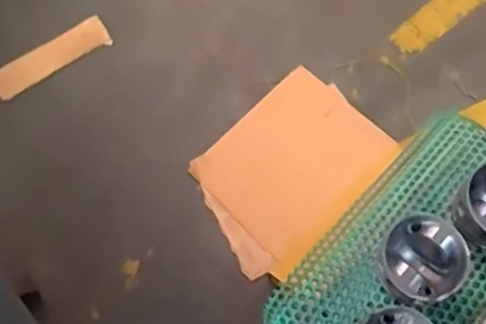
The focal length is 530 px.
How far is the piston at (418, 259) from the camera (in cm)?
58.7
